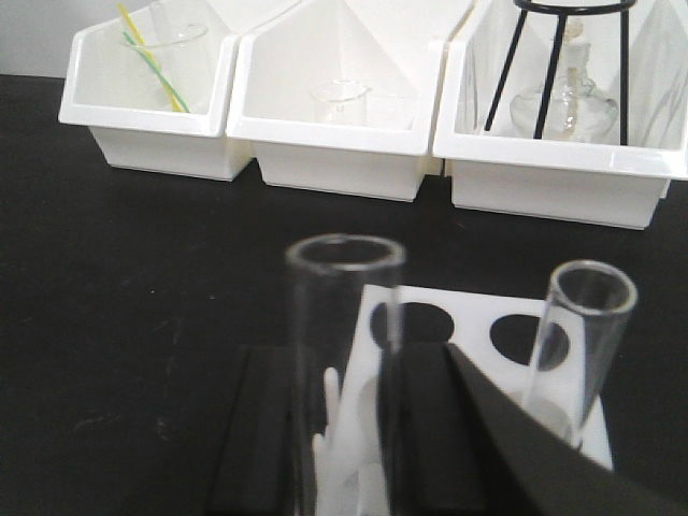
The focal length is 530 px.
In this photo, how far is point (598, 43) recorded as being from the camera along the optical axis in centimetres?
41.6

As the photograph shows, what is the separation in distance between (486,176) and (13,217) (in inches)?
14.86

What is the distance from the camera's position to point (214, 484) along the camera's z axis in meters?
0.069

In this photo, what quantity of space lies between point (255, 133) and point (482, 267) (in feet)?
0.630

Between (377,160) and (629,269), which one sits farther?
(377,160)

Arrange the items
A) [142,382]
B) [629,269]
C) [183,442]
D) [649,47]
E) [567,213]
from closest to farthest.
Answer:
[183,442], [142,382], [629,269], [567,213], [649,47]

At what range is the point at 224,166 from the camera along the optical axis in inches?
17.68

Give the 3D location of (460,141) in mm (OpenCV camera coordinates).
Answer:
(76, -68, 355)

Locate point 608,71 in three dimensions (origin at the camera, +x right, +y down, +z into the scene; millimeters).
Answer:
(212, -140, 434)

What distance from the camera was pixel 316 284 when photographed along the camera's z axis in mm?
89

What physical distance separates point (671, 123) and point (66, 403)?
0.394 m

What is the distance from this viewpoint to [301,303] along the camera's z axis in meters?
0.093

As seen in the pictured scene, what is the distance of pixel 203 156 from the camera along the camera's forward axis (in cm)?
44.8

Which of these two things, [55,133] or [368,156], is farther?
[55,133]

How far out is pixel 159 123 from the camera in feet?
1.387

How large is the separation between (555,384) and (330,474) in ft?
0.185

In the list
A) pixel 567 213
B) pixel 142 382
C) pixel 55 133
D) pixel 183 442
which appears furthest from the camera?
pixel 55 133

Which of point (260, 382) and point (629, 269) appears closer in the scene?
point (260, 382)

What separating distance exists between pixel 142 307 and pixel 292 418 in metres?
0.276

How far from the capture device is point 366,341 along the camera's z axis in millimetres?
97

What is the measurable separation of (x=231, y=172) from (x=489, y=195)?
216mm

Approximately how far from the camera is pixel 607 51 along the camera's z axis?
42.3 centimetres

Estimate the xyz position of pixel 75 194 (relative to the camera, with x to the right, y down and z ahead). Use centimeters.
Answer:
(-23.4, -4.3, 46.1)
